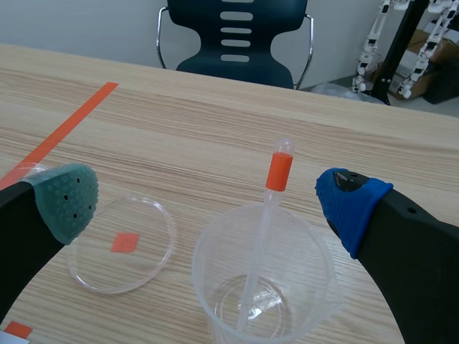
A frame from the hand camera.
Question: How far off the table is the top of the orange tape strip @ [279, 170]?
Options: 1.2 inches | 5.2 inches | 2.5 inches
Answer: 5.2 inches

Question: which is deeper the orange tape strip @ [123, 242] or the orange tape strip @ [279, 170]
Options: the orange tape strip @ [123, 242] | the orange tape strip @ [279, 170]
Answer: the orange tape strip @ [123, 242]

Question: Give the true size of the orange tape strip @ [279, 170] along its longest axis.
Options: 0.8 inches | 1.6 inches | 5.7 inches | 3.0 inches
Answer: 0.8 inches

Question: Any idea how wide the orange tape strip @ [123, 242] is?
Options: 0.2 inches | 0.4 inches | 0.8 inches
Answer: 0.8 inches

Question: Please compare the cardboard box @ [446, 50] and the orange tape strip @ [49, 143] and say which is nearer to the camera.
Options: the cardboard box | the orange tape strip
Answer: the orange tape strip

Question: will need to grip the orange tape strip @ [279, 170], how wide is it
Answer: 0.4 inches

